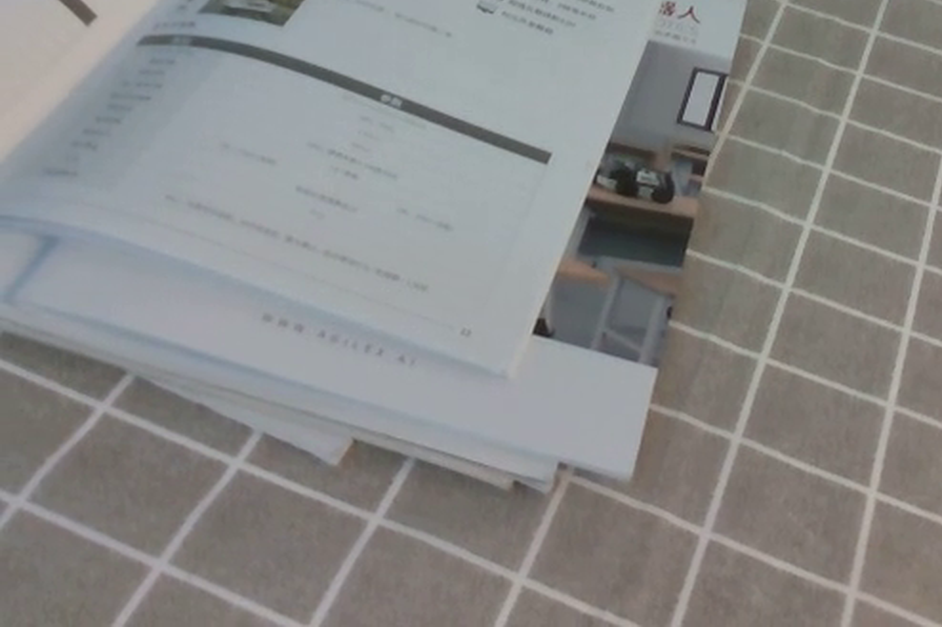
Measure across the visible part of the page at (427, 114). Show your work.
Physical size: about 19.6 cm
Edge pixels: (155, 18), (592, 172)
Apparent size = sqrt((592 - 155)^2 + (172 - 18)^2) = 463 px
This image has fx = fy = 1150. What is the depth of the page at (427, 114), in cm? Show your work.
Depth = focal length * physical size / apparent size = 1150 * 19.6 / 463 = 48.7 cm
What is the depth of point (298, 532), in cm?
35.4
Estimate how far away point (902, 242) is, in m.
0.488
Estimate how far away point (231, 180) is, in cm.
42.4
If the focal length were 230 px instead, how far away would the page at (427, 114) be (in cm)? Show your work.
Depth = focal length * physical size / apparent size = 230 * 19.6 / 463 = 9.7 cm
